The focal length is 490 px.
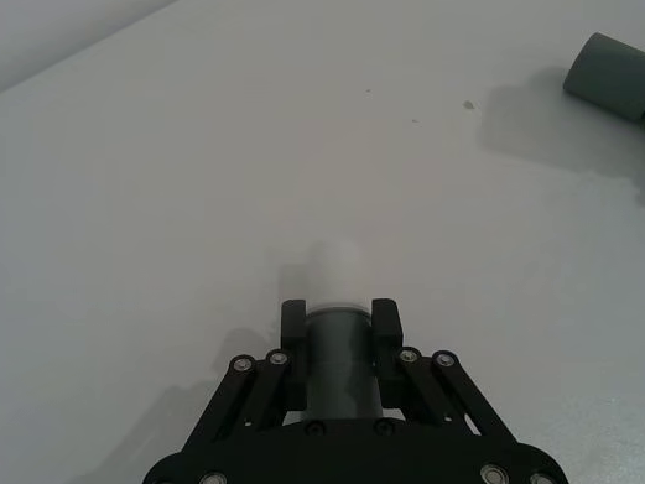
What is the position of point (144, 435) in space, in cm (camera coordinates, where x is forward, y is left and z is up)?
(13.2, 4.9, -5.3)

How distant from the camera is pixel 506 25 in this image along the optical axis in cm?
26.3

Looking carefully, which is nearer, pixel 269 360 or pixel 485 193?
pixel 269 360

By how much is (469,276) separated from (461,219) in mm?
25

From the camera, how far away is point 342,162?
0.191m

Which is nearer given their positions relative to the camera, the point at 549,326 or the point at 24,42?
the point at 549,326

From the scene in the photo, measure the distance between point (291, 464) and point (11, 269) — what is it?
0.111 meters

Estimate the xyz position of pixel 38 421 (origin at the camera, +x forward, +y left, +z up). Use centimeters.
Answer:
(12.9, 7.7, -4.9)

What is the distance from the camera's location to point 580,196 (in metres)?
0.203

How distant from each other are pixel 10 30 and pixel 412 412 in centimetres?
23.9

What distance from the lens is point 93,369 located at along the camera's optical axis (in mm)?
139

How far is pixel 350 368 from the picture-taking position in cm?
14.6

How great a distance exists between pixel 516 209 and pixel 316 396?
0.361 feet

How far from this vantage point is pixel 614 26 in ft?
0.935

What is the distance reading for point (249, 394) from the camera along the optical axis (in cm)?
12.8

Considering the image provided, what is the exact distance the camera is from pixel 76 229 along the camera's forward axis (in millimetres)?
159

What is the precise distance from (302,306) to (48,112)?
0.395 feet

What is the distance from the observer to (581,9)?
11.33 inches

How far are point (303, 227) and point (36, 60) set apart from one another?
0.544 feet

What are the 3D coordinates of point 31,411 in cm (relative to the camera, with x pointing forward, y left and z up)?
(13.0, 8.0, -4.6)

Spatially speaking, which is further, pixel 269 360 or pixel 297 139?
pixel 297 139
